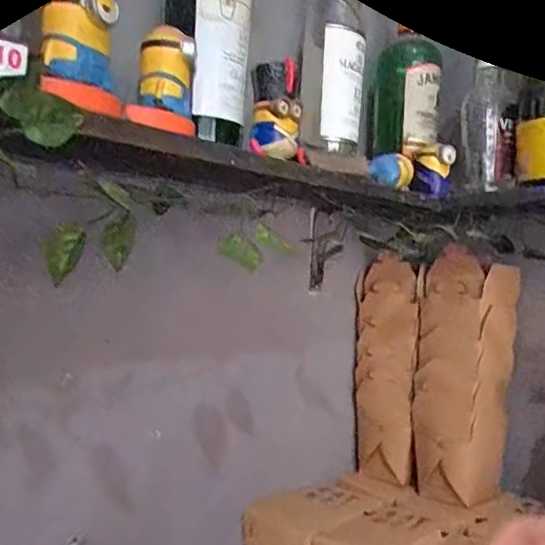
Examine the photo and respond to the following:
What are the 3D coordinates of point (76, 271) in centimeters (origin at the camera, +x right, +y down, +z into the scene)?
(-13.2, -0.1, 39.2)

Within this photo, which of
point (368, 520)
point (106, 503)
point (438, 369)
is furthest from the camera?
point (438, 369)

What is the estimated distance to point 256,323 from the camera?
65.1 cm

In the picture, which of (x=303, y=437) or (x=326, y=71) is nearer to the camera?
(x=326, y=71)

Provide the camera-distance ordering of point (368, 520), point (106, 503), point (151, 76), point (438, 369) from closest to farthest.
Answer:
point (151, 76) → point (106, 503) → point (368, 520) → point (438, 369)

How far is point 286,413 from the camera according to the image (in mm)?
702

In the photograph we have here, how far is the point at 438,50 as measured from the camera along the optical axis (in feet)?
2.53

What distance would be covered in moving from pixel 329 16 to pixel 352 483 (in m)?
0.57

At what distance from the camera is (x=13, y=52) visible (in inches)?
11.33

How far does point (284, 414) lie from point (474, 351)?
0.24 metres

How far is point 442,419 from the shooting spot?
0.71 metres

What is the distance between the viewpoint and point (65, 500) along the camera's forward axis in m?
0.52

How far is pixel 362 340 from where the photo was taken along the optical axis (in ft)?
2.53

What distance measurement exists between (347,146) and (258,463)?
0.38m

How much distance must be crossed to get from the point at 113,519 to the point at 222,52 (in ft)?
1.47

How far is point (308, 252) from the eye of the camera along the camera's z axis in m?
0.70

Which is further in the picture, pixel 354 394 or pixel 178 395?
pixel 354 394

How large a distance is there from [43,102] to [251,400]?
17.21 inches

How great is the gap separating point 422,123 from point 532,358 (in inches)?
13.11

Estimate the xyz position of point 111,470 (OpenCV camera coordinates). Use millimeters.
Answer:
(-151, 185, 544)

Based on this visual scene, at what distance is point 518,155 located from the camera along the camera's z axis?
2.205 ft

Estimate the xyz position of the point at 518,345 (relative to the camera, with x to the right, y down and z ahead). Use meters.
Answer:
(0.317, 0.094, 0.747)
